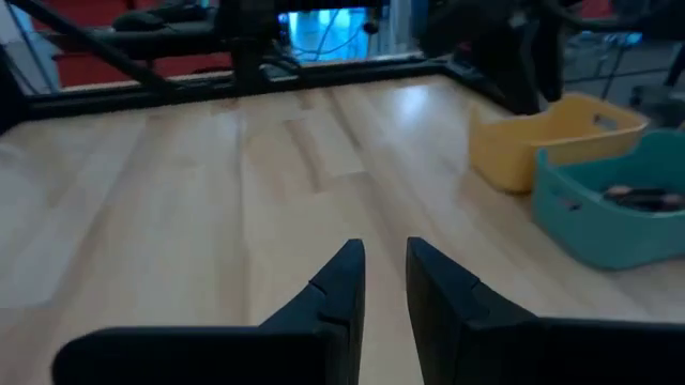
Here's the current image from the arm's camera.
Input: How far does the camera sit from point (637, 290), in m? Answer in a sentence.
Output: The distance between the lens and point (637, 290) is 0.242 meters.
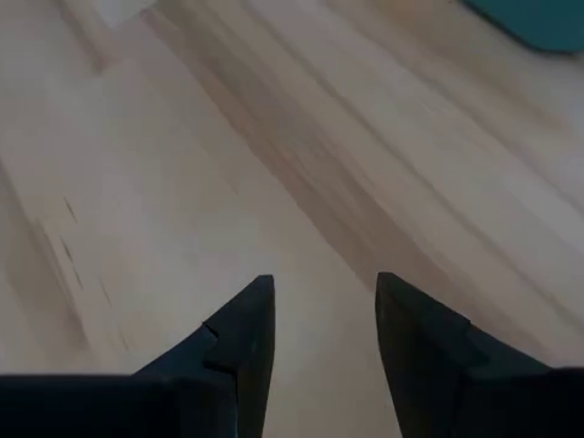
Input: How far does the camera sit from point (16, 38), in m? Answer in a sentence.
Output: The distance between the lens and point (16, 38) is 0.249 meters.
